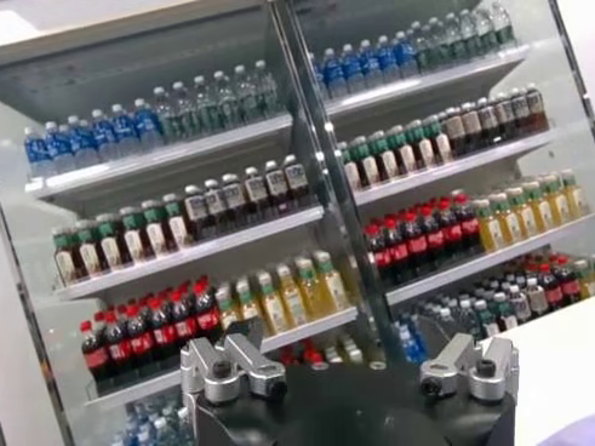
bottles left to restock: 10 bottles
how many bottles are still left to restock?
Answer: 10 bottles
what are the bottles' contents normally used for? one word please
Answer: drinking
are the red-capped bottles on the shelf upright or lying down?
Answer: upright
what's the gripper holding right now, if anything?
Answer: nothing, it's empty
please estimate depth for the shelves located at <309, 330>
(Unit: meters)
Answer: 1.3 m.
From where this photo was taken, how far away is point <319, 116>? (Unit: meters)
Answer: 1.3 m.
